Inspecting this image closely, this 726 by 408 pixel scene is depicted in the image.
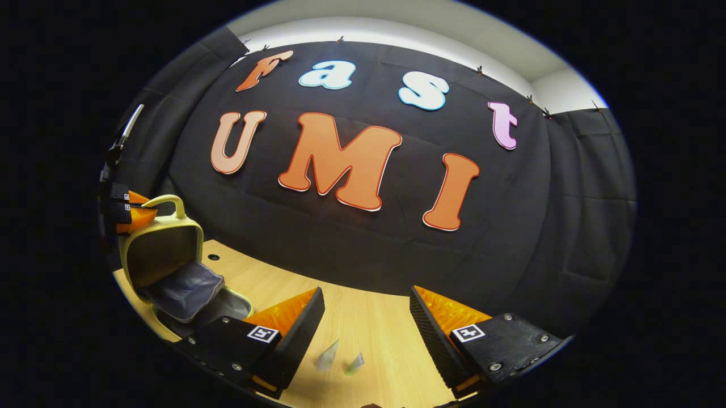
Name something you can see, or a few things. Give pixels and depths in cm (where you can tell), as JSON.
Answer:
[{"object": "open suitcase", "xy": [169, 266]}, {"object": "worktop", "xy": [374, 328], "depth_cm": 44.8}]

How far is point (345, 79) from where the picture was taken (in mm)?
523

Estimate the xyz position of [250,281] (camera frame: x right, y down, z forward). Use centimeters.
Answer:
(-40.1, 28.7, 49.3)

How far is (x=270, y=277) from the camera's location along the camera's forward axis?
567 millimetres

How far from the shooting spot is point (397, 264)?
620mm

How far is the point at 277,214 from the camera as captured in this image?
22.79 inches

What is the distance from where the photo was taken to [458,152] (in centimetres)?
55.1

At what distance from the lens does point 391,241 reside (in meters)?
0.599

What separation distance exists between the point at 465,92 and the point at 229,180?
1.039 meters

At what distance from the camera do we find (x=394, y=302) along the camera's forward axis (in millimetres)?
623

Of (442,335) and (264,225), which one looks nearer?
(442,335)

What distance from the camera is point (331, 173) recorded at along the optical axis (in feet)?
1.791

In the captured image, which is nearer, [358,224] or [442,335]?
[442,335]

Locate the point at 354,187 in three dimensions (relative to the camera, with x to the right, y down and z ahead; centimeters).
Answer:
(-3.3, -7.7, 55.3)

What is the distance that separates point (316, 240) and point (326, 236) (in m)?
0.044

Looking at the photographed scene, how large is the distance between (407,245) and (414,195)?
0.195 metres

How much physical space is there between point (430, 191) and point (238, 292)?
0.731m
